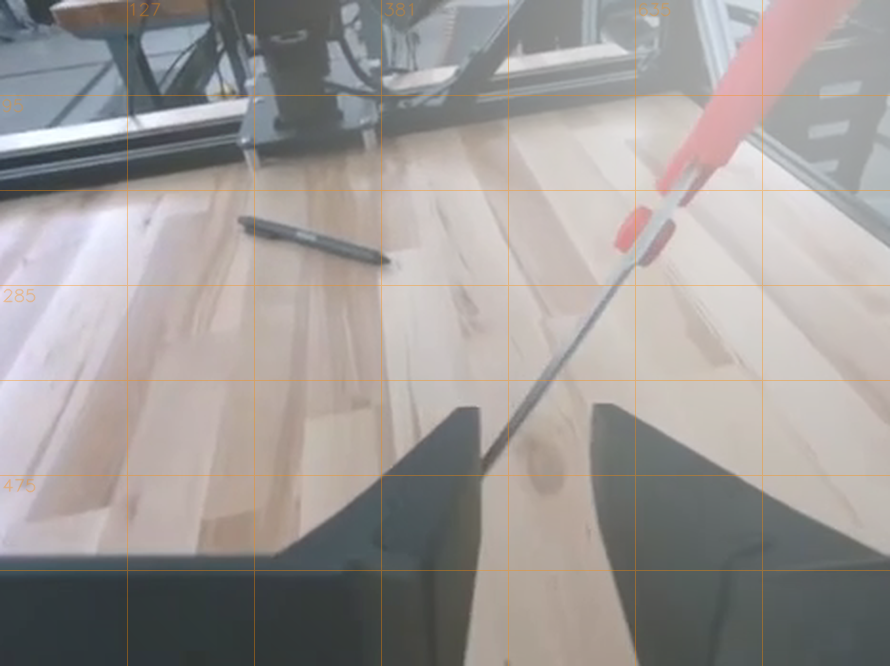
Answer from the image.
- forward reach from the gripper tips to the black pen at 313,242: 34.0 centimetres
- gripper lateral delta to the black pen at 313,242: 13.7 centimetres left
